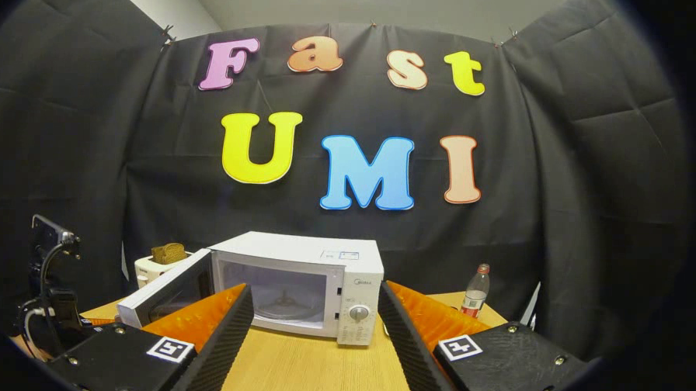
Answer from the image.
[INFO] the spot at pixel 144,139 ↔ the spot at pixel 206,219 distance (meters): 0.55
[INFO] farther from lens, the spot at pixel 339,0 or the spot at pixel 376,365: spot at pixel 339,0
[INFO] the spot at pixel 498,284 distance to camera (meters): 0.86
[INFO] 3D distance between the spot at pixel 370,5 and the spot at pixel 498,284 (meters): 2.57
